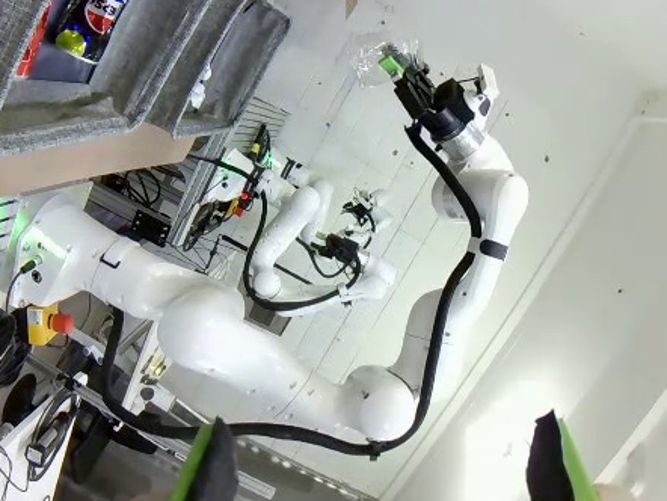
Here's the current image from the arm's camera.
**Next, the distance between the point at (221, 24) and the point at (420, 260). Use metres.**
About 3.187 metres.

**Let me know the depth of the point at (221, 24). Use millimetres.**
About 619 millimetres.

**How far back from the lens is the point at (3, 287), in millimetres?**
About 811 millimetres.

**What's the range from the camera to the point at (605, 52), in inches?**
About 125.7 inches.

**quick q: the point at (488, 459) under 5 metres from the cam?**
Yep.

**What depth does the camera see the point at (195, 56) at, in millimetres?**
About 632 millimetres.

